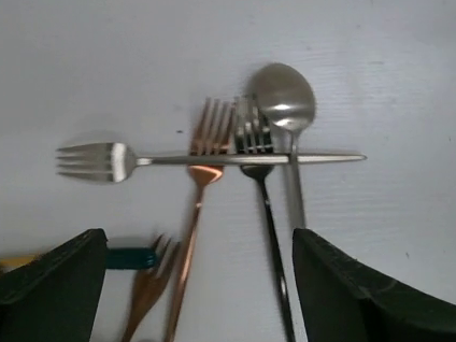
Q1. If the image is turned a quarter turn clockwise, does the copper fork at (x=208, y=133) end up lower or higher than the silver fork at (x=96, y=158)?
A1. lower

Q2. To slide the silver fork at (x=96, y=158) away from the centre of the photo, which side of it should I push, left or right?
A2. right

